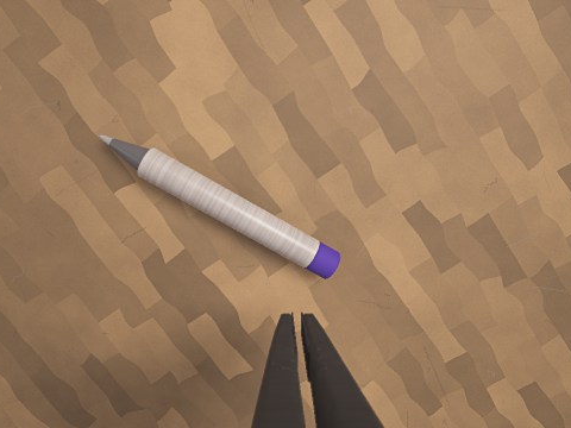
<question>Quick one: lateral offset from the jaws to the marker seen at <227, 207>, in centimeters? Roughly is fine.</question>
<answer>Approximately 4 cm to the left.</answer>
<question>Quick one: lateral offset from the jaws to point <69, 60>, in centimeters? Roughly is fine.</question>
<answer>Approximately 12 cm to the left.</answer>
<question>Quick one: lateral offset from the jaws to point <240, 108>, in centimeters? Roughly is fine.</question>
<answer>Approximately 3 cm to the left.</answer>
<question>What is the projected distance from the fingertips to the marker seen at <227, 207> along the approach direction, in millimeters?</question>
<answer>32 mm more.</answer>
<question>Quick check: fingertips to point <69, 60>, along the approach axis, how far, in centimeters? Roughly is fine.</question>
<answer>About 5 cm.</answer>
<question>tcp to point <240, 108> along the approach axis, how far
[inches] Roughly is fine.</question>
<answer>Approximately 2 in.</answer>
